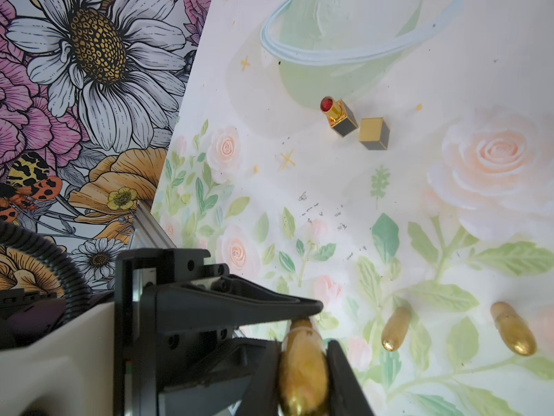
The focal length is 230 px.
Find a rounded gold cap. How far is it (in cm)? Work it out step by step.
Pixel: (304, 371)
Edges: (279, 367), (327, 367)
Apparent size = 327 - 279 = 48 px
Real size ≈ 1.6 cm
Distance = focal length × real size / apparent size = 230 × 1.6 / 48 = 7.7 cm
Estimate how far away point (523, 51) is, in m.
0.212
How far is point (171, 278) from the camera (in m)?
0.141
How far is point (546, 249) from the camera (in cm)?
20.2
